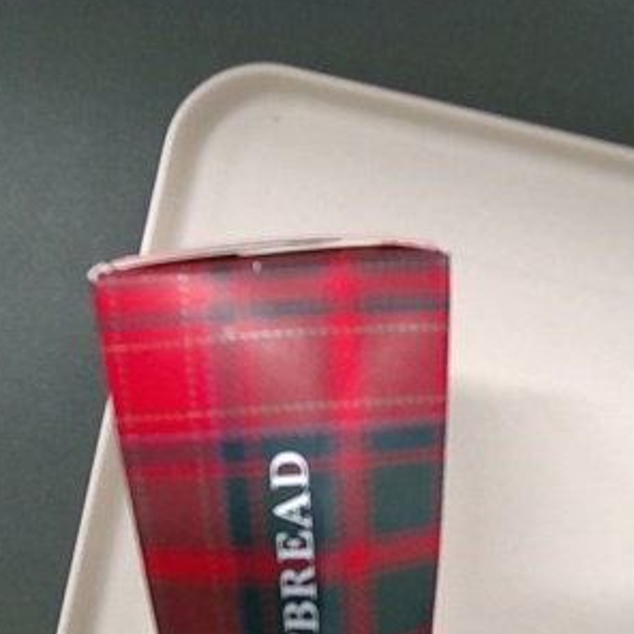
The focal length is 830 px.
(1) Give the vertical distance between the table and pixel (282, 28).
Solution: 0.0 cm
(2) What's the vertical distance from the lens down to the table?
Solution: 29.0 cm
